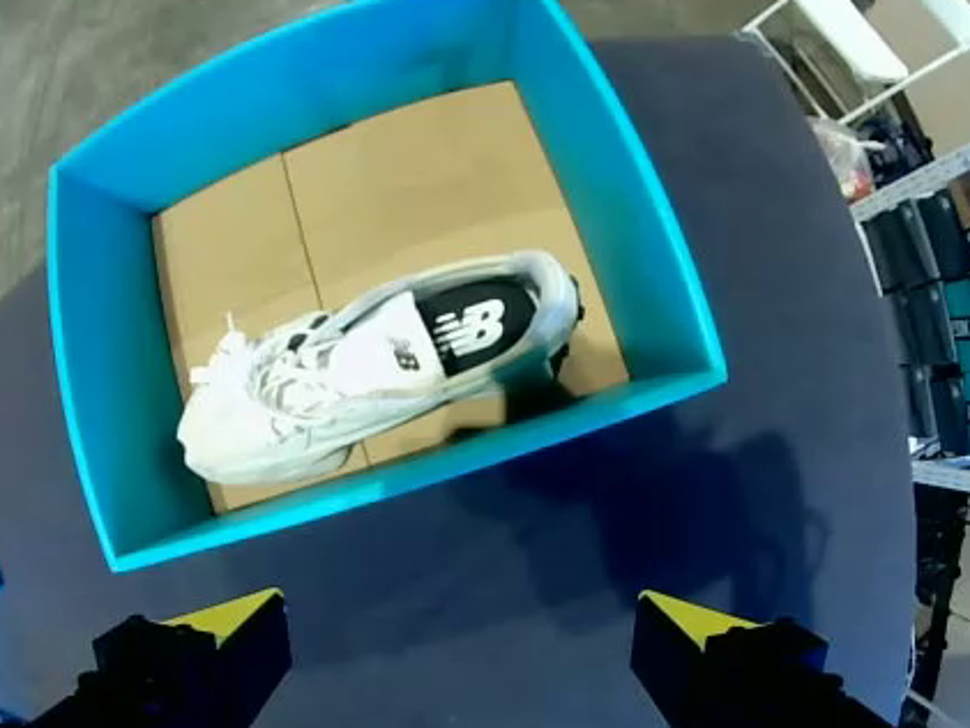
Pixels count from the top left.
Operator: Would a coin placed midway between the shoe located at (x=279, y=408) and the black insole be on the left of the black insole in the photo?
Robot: Yes
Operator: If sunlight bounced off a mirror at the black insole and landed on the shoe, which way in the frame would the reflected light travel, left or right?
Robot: Left
